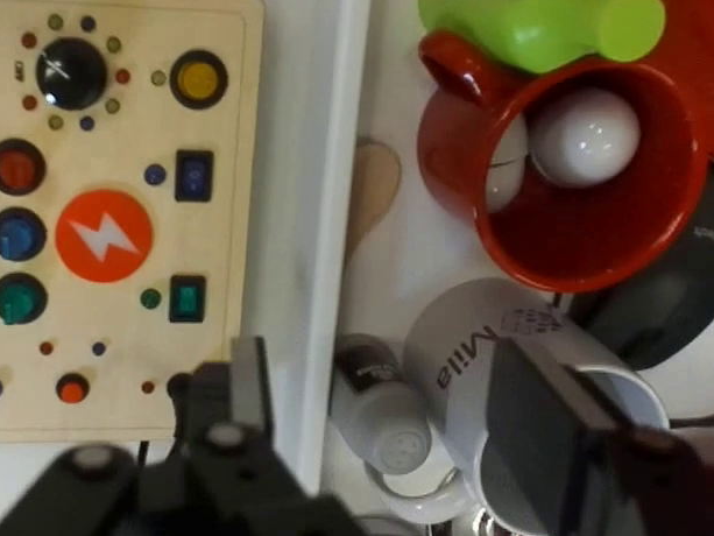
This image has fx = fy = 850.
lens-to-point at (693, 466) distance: 13cm
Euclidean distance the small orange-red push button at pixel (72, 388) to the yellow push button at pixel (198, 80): 14cm
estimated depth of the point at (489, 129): 32cm
